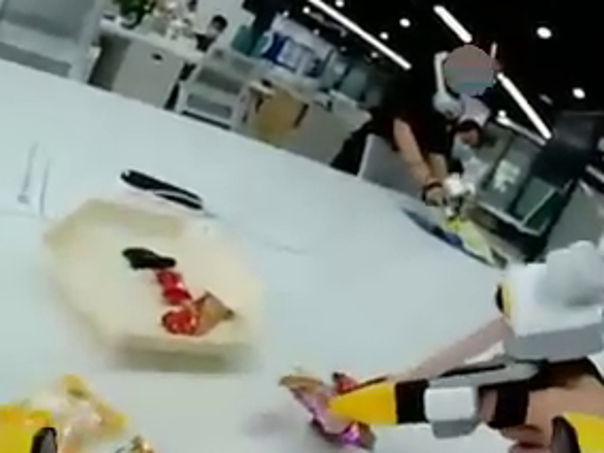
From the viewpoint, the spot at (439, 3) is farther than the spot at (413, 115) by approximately 3.23 meters.
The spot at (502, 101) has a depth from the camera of 5.11 meters.
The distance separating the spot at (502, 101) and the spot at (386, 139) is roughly 4.29 meters.
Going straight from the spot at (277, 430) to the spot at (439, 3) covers 5.59 meters.
